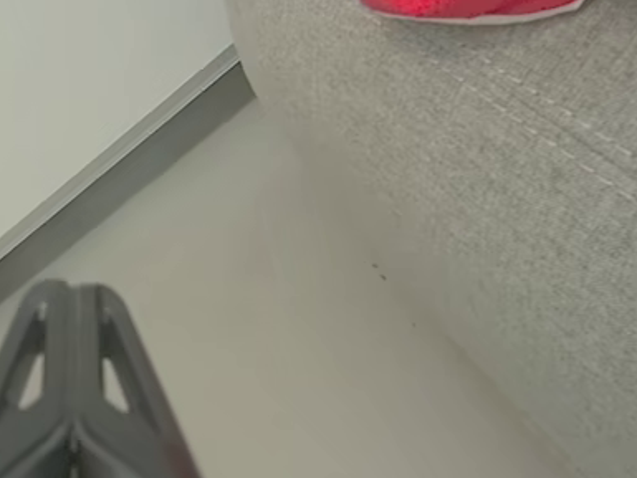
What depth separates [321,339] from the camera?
26.92 inches

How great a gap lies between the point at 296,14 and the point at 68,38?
17.11 inches

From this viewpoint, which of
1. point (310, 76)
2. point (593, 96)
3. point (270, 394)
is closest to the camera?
point (593, 96)

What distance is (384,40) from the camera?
12.49 inches

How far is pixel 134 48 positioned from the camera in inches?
30.57

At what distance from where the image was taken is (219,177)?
85.9 centimetres

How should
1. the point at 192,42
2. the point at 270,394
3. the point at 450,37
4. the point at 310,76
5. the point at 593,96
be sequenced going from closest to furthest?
the point at 593,96
the point at 450,37
the point at 310,76
the point at 270,394
the point at 192,42

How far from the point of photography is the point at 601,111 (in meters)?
0.246

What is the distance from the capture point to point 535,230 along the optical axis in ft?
0.876

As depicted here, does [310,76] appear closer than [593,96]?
No

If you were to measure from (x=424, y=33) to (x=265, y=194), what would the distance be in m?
0.520

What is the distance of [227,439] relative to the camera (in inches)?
26.05

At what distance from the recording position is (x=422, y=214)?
326mm

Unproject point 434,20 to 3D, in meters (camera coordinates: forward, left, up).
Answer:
(0.280, -0.033, 0.067)

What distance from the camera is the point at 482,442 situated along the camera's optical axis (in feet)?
1.914

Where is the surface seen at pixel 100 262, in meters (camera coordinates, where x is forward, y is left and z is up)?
(0.859, 0.229, -0.022)

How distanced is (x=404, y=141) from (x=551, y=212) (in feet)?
0.238

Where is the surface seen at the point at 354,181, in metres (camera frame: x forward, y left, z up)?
(0.382, -0.014, 0.025)

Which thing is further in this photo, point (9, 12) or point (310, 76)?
point (9, 12)

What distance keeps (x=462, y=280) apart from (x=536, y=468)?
28.4 centimetres

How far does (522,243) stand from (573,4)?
0.068m

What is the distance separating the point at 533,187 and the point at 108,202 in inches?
27.40

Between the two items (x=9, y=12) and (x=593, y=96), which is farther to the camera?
(x=9, y=12)
